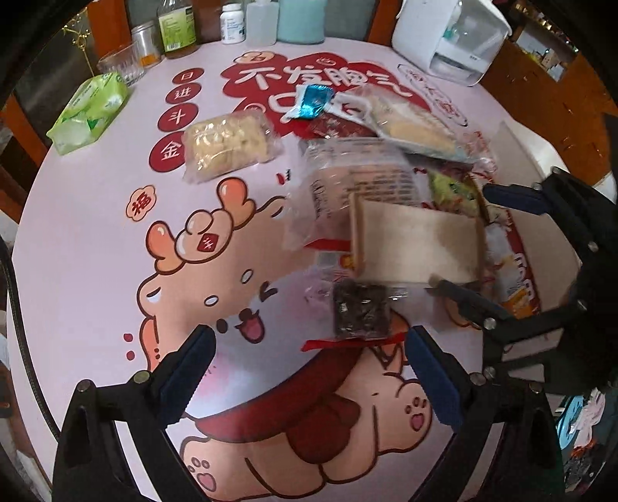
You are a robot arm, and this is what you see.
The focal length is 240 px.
straight-line distance the tan paper-wrapped loaf near (417, 243) to the flat cracker bag near (410, 124)	13.3 cm
the spot at pixel (184, 200) to the tan paper-wrapped loaf near (417, 243) depth separation	3.1 cm
the dark square snack near (361, 308) depth from viewpoint	15.2 cm
camera-to-blue-wrapped sweet near (314, 100) distance	22.5 cm
the flat cracker bag near (410, 124) observed depth	19.2 cm
front-most of the spot at pixel (308, 190), the spot at pixel (286, 192)	the spot at pixel (308, 190)
depth of the spot at pixel (347, 226)	16.8 cm
further back: the spot at pixel (452, 113) or the spot at pixel (150, 204)	the spot at pixel (452, 113)
